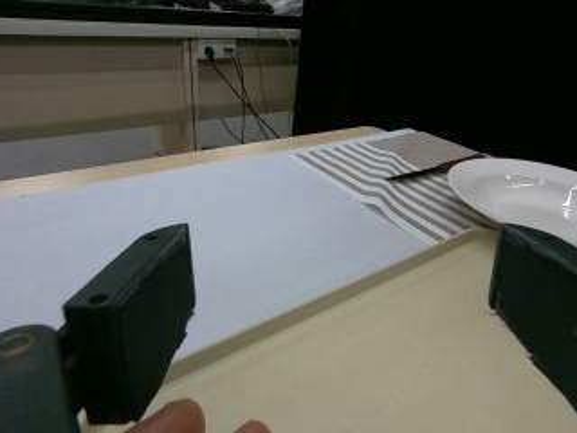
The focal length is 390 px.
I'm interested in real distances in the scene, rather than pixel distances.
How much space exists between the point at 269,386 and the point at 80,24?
1239mm

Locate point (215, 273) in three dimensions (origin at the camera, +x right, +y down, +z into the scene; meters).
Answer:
(-0.058, 0.045, 0.314)

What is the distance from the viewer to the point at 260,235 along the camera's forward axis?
36.6 cm

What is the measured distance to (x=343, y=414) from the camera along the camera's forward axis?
20.9 centimetres

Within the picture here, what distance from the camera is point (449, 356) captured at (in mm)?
247

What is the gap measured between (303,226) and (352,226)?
0.050 metres

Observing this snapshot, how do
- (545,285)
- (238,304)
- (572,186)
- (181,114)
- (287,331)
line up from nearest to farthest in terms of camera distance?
(545,285) < (287,331) < (238,304) < (572,186) < (181,114)

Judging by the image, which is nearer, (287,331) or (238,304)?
(287,331)

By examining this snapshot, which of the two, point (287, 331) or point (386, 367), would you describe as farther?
point (287, 331)

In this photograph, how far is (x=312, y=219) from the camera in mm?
399

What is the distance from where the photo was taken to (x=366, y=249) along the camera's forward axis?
1.167 feet

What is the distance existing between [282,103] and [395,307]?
4.659 feet

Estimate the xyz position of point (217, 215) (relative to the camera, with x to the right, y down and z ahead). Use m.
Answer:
(-0.070, -0.001, 0.392)

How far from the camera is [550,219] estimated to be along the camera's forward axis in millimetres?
411

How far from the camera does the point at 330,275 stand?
319mm

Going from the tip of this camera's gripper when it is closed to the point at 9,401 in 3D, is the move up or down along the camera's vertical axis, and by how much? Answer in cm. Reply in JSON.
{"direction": "down", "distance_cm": 1.7}

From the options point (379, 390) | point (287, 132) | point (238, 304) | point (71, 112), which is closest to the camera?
point (379, 390)

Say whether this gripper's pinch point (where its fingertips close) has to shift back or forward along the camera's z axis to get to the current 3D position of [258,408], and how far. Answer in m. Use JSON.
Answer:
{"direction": "forward", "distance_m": 0.098}

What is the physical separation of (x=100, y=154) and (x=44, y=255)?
1.177 metres

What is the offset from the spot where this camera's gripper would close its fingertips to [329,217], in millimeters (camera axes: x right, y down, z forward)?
(26, -6, 291)

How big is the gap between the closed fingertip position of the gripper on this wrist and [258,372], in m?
0.149

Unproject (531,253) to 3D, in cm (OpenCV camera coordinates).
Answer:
(5.4, 0.8, 8.3)

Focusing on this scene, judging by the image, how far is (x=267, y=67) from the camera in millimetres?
1496

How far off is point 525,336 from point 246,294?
22.8 centimetres

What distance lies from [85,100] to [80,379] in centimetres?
136.7

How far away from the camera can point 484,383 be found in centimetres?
22.9

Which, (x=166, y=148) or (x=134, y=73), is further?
(x=166, y=148)
